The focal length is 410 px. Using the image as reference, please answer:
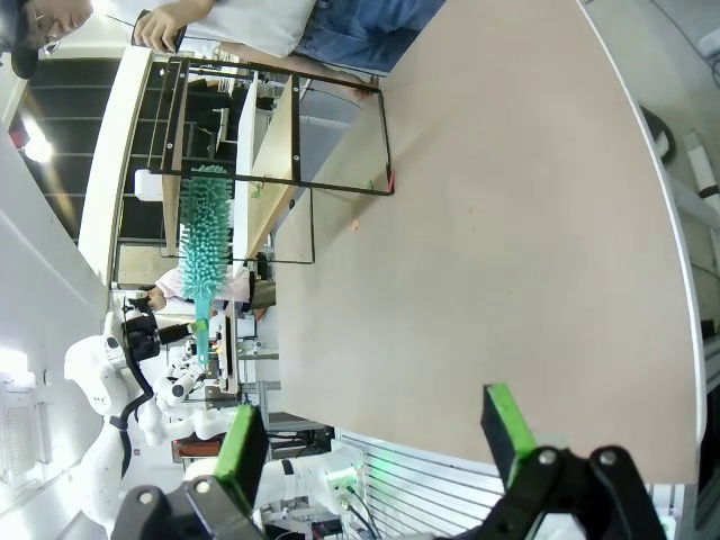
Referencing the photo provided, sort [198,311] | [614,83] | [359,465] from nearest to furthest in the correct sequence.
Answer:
[614,83] < [198,311] < [359,465]

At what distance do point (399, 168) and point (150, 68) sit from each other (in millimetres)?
6464

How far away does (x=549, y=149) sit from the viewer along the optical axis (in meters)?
0.338

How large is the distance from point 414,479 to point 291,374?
0.504 m

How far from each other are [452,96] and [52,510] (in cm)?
408.0

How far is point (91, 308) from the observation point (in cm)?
442.1

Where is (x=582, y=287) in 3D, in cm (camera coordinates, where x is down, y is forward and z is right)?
(0.8, 30.8, 18.7)

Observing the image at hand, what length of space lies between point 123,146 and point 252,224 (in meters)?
5.649

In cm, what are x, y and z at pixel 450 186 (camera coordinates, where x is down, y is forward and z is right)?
(-11.3, 48.3, 11.0)

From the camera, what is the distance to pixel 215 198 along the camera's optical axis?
801mm

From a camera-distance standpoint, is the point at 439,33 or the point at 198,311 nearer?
the point at 439,33

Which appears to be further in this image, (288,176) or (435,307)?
(288,176)

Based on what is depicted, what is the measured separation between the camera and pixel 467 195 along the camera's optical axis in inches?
17.76

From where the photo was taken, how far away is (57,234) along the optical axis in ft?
10.690

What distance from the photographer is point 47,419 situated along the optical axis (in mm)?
2756

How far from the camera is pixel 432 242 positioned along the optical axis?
0.516 m

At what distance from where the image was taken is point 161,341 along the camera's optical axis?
0.766 meters

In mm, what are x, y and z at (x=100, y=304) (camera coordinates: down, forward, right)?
(362, 4835, -3614)

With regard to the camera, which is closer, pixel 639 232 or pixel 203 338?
pixel 639 232

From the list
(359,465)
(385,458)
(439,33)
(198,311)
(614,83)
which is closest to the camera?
(614,83)

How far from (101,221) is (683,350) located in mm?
6211

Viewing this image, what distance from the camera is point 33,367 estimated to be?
101.95 inches

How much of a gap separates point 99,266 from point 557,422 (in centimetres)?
604.3
